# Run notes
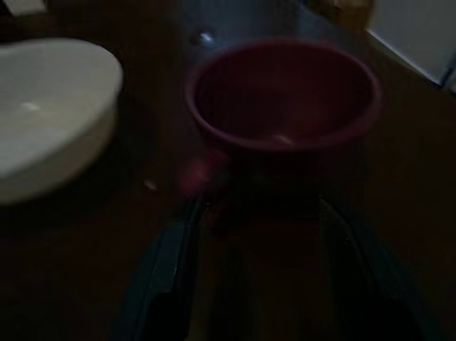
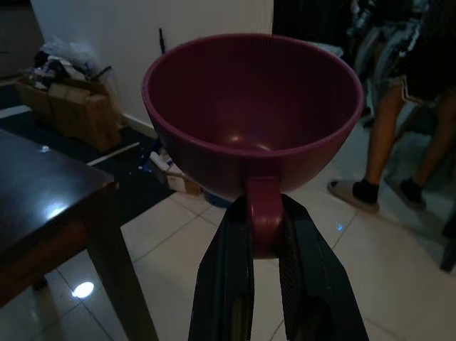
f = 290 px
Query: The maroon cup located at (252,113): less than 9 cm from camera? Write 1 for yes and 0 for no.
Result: 0
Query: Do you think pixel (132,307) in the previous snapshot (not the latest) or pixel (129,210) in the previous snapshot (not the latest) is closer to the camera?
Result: Pixel (132,307) in the previous snapshot (not the latest).
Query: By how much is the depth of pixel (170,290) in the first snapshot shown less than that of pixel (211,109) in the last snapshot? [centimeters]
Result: 10.0 cm.
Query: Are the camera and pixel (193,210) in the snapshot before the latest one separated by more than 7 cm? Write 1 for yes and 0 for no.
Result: 1
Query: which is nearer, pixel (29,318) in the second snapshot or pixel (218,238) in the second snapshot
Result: Pixel (218,238) in the second snapshot.
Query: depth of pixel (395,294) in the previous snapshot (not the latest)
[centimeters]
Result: Approx. 6.7 cm.
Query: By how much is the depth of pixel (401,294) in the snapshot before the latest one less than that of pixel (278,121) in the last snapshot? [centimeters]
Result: 10.1 cm.
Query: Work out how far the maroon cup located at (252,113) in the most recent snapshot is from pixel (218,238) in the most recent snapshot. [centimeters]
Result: Approx. 10.6 cm.
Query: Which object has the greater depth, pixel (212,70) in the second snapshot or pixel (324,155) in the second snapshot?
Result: Pixel (212,70) in the second snapshot.
